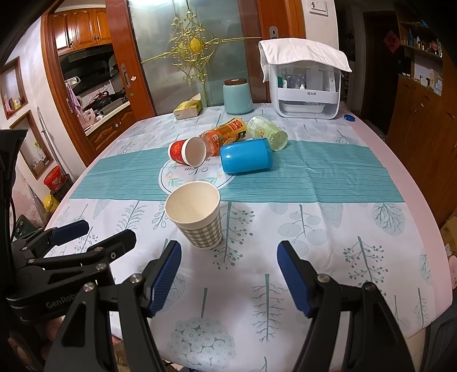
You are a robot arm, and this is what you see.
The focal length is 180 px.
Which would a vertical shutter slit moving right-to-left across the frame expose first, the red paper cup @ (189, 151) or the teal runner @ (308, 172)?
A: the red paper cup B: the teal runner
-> B: the teal runner
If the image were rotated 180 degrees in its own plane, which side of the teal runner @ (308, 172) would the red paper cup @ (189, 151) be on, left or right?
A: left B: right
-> B: right
